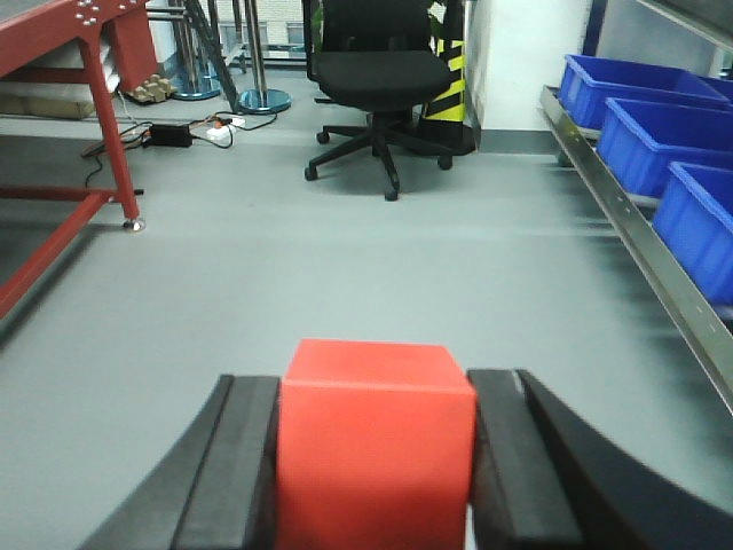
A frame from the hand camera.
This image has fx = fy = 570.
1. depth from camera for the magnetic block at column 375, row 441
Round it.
0.1m
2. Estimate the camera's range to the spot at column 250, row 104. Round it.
3.0m
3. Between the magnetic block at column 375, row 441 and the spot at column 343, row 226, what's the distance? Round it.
1.9m
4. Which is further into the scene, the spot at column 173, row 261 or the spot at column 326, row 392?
the spot at column 173, row 261
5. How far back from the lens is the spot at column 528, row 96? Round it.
2.4m
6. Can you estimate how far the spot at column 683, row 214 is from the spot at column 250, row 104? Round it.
2.3m
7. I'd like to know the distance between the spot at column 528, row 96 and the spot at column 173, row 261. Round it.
1.6m
